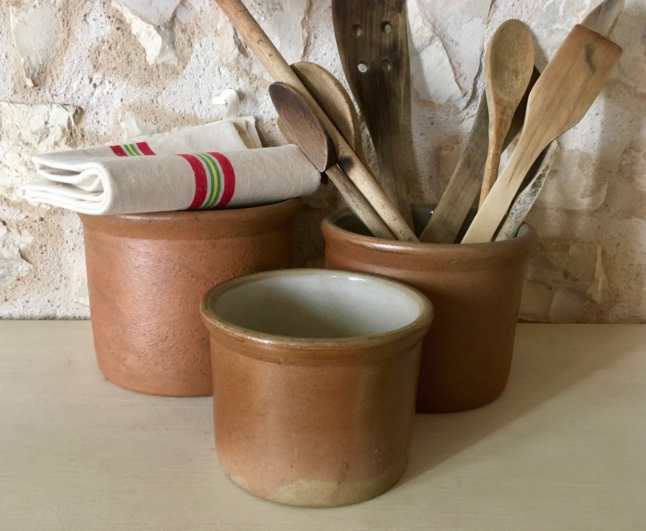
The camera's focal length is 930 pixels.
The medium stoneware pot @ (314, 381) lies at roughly 72 cm from the camera.
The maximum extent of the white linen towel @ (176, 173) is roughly 27 cm.
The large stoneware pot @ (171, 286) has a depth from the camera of 87 cm.
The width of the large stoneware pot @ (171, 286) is 19 cm.
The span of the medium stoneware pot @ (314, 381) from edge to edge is 19 cm.
